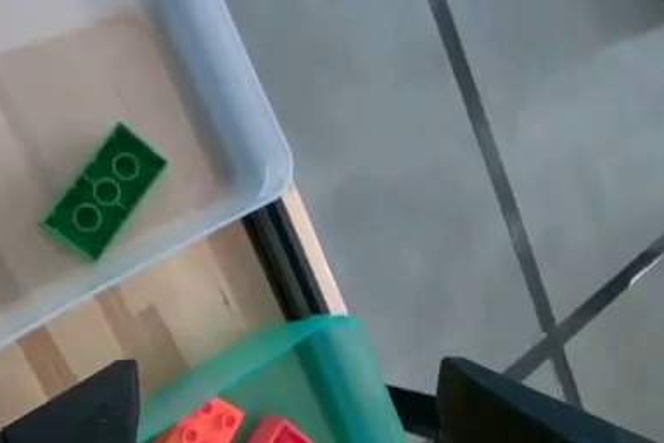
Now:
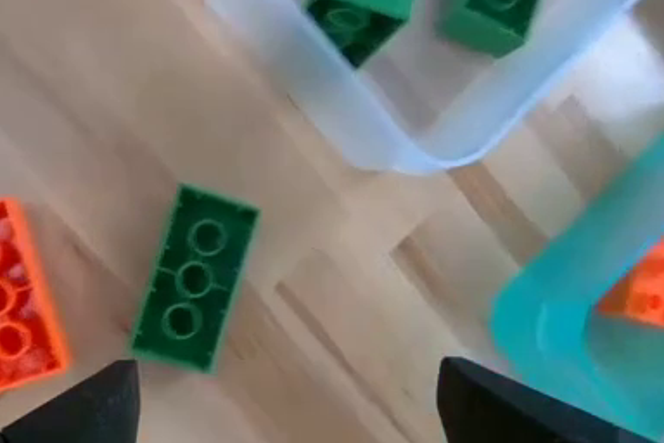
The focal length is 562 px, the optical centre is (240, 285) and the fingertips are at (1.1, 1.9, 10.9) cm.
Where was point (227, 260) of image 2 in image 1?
out of view
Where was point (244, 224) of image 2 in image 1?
out of view
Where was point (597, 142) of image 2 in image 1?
[167, 348]
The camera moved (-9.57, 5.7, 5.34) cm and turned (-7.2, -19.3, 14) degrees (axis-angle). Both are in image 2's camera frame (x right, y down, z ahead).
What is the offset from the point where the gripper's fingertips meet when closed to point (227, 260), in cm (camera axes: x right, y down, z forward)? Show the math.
Same point in image 1: out of view, so can't triangulate
Depth by eye: about 20.9 cm
Right of the camera = (x - centre x) * depth / focal length = (227 - 240) * 20.9 / 562 = -0.5 cm
Down from the camera = (y - centre y) * depth / focal length = (260 - 285) * 20.9 / 562 = -0.9 cm
Offset = (right, down, depth) - fingertips = (-0.5, -0.9, 20.9) - (1.1, 1.9, 10.9) = (-1.6, -2.8, 10.0) cm
Between the fingers? no
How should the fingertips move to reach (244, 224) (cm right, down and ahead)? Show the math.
Same point in image 1: out of view, so can't triangulate
Depth by eye: about 20.9 cm
Right of the camera = (x - centre x) * depth / focal length = (244 - 240) * 20.9 / 562 = 0.1 cm
Down from the camera = (y - centre y) * depth / focal length = (224 - 285) * 20.9 / 562 = -2.3 cm
Offset = (right, down, depth) - fingertips = (0.1, -2.3, 20.9) - (1.1, 1.9, 10.9) = (-1.0, -4.2, 10.0) cm
Between the fingers? no
